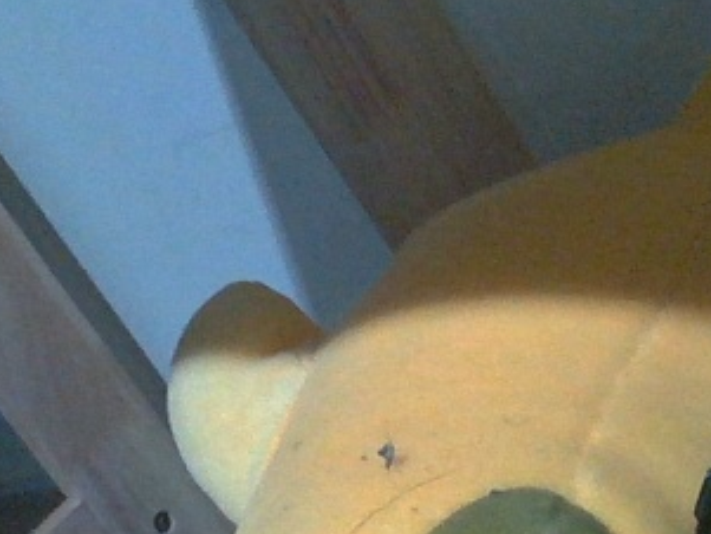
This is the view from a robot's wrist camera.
Pixel <466, 67> is how far from the camera?
[A] 61.1 centimeters
[B] 16.1 centimeters
[C] 31.4 centimeters
-> C
What's nearer the camera in this picture, pixel <1, 313> or pixel <315, 509>?
[A] pixel <315, 509>
[B] pixel <1, 313>
-> A
Compared with pixel <272, 367>, is pixel <494, 360> closer to the camera?
[A] Yes
[B] No
-> A
Pixel <154, 114> — depth?
[A] 41.4 centimeters
[B] 76.1 centimeters
[C] 256.2 centimeters
[D] 139.6 centimeters
-> A
In three-dimensional space, how far apart are pixel <154, 114> and pixel <315, 509>?
[A] 17.7 centimeters
[B] 62.1 centimeters
[C] 33.1 centimeters
-> C
Pixel <272, 367> to pixel <551, 471>, how far?
[A] 7.1 centimeters
[B] 4.5 centimeters
-> A
Pixel <466, 67> to pixel <494, 360>, how far?
[A] 13.2 centimeters
[B] 33.1 centimeters
[C] 20.9 centimeters
-> C
Looking at this photo, what's the depth of pixel <551, 471>?
[A] 18.5 centimeters
[B] 10.4 centimeters
-> B
